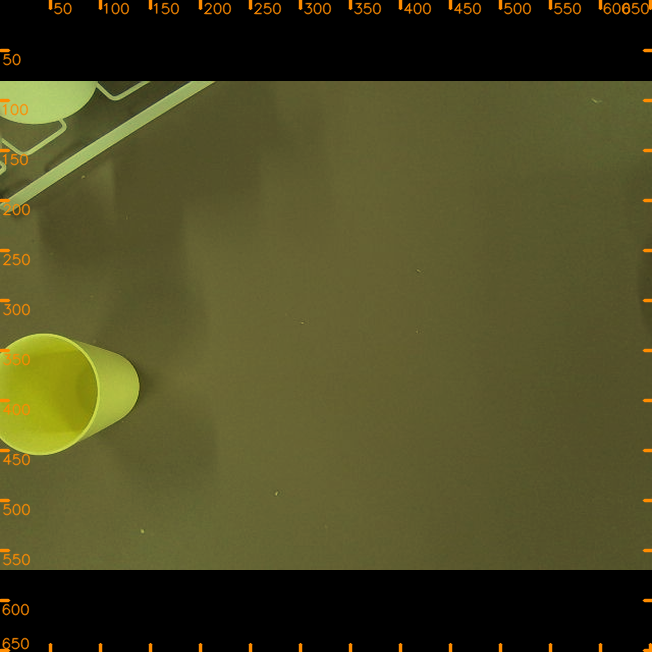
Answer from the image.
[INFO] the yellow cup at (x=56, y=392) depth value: 35 centimeters.
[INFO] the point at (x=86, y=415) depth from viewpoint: 37 centimeters.
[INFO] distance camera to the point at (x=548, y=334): 37 centimeters.
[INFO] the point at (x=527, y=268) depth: 37 centimeters.
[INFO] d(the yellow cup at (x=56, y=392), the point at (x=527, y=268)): 37 centimeters.
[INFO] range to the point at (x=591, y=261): 37 centimeters.
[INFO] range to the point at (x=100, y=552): 37 centimeters.
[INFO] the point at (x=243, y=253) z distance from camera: 38 centimeters.
